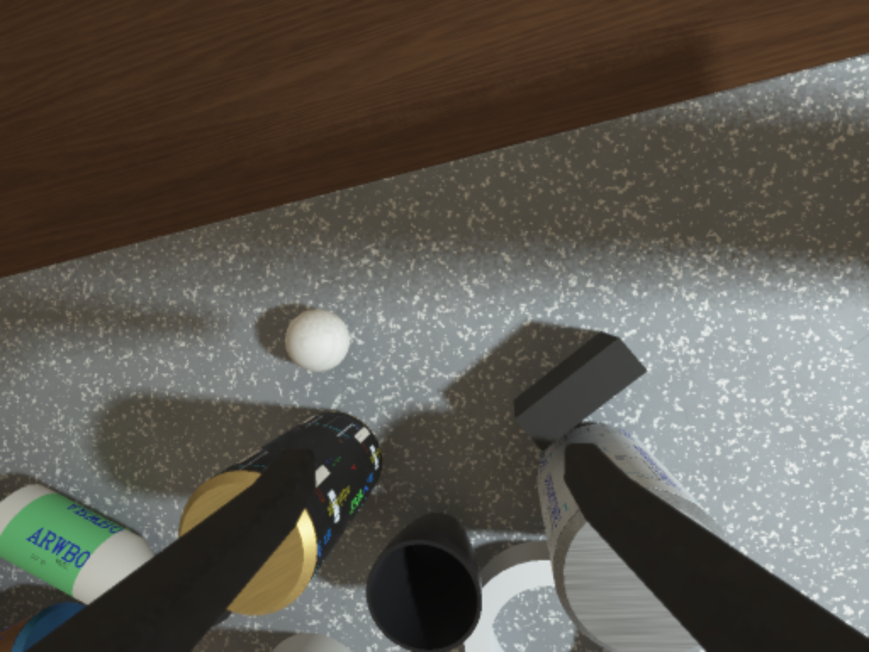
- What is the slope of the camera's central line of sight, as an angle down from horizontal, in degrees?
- 81 degrees
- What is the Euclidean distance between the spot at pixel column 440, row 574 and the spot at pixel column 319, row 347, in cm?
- 17.0 centimetres
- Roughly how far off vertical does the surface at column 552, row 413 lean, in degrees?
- 90 degrees
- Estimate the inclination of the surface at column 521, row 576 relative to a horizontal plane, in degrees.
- 0 degrees
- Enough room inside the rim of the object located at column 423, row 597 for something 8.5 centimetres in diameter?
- No
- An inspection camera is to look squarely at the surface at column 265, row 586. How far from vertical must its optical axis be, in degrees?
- 0 degrees
